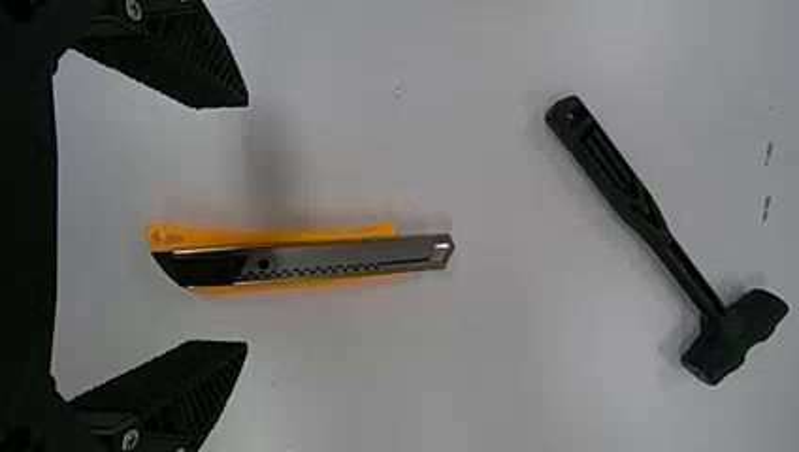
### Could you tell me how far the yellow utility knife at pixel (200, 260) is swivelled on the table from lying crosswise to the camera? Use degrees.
1°

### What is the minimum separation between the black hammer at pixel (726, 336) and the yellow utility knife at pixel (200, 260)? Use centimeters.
8.5 cm

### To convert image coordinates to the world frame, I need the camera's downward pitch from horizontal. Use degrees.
78°

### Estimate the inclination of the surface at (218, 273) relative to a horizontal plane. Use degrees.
3°

